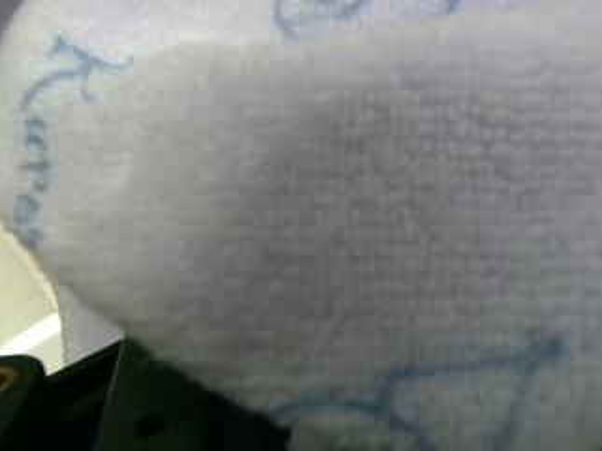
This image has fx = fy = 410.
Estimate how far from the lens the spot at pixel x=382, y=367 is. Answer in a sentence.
From where the picture was taken, the spot at pixel x=382, y=367 is about 5.8 cm away.

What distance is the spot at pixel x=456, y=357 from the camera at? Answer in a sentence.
The camera is separated from the spot at pixel x=456, y=357 by 5.7 cm.

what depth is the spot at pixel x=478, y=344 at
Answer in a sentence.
From the lens, the spot at pixel x=478, y=344 is about 5.7 cm away.

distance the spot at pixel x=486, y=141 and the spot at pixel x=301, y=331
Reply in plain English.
Straight-line distance, the spot at pixel x=486, y=141 to the spot at pixel x=301, y=331: 3.8 cm.

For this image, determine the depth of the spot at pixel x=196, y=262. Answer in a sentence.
The distance between the lens and the spot at pixel x=196, y=262 is 6.3 cm.

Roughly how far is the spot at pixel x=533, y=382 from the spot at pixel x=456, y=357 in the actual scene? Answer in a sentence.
The Euclidean distance from the spot at pixel x=533, y=382 to the spot at pixel x=456, y=357 measures 1.1 cm.

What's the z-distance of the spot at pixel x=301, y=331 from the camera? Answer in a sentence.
In camera coordinates, the spot at pixel x=301, y=331 has a depth of 6.0 cm.

